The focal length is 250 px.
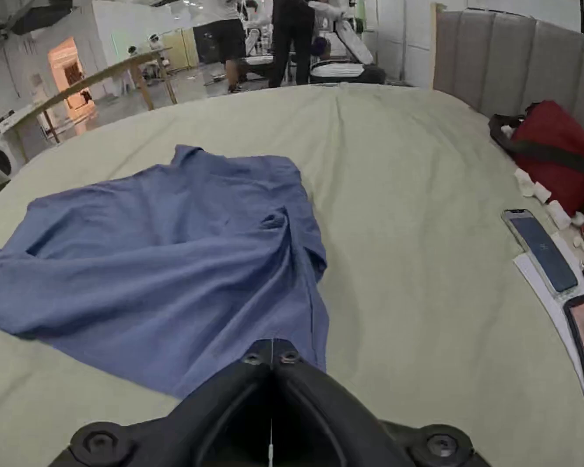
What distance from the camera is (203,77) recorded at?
4195mm

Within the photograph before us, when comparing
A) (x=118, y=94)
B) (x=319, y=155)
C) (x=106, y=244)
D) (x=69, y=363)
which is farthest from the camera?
(x=118, y=94)

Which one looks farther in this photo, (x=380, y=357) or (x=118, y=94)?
(x=118, y=94)

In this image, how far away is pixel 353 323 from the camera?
0.631 feet

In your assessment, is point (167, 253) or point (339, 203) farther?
point (339, 203)

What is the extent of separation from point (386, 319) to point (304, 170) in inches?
9.40

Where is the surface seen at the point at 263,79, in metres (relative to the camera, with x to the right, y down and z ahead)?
(-0.365, -2.184, 3.078)

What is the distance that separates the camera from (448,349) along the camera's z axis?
0.545ft

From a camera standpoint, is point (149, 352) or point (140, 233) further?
point (140, 233)

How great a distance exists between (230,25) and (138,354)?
271.8 cm

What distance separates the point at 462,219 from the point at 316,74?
7.362 ft

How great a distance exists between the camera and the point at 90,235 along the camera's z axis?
27.5 cm

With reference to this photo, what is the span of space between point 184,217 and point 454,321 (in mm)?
303

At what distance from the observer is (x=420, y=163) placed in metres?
0.36

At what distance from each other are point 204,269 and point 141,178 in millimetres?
254

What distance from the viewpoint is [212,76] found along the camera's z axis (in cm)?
402.6

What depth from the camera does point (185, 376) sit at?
6.00 inches

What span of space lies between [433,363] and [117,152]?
2.469 ft

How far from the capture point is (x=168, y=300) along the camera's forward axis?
19.7cm

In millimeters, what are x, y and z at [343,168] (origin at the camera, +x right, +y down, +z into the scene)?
(77, -95, 353)

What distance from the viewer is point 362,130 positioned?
0.46 metres

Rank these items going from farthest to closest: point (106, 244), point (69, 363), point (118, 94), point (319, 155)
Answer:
1. point (118, 94)
2. point (319, 155)
3. point (106, 244)
4. point (69, 363)

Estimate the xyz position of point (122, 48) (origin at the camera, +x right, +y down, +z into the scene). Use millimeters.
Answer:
(-4394, -5013, 4338)
